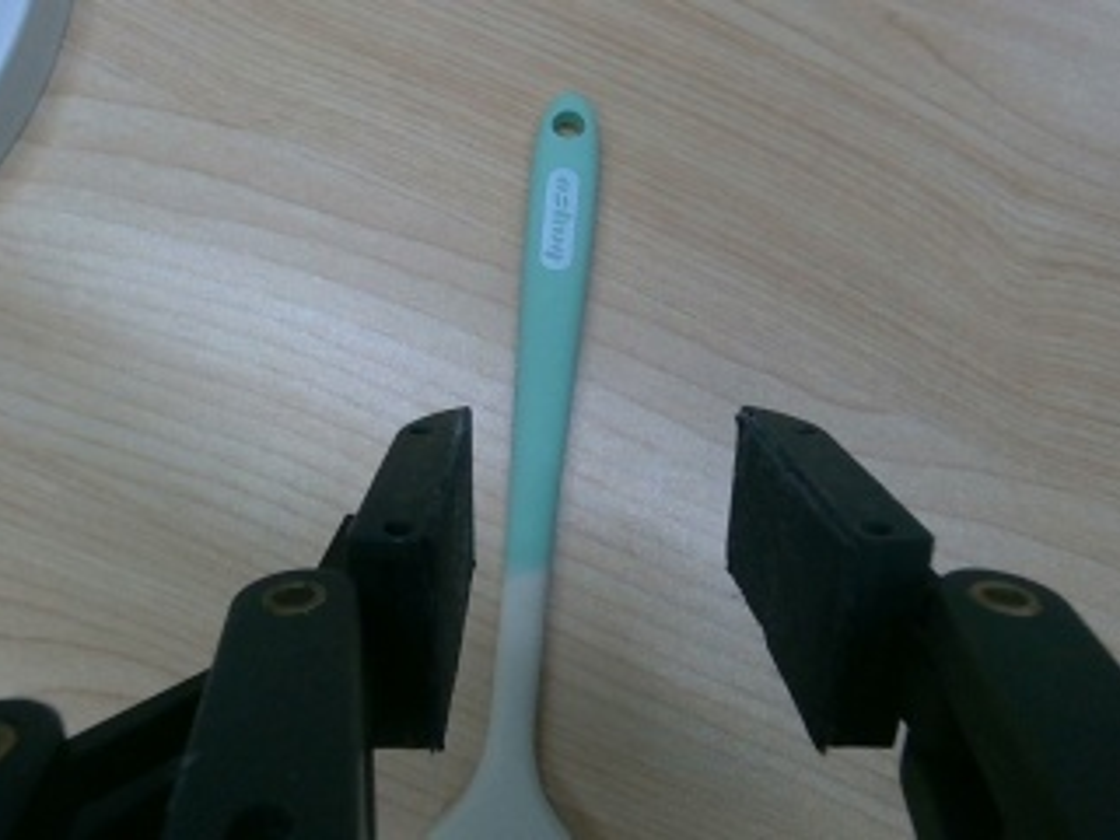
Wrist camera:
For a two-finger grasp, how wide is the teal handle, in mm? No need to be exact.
Close to 13 mm.
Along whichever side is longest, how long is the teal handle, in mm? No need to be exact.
Maybe 108 mm.
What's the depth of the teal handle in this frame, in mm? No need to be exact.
171 mm or so.
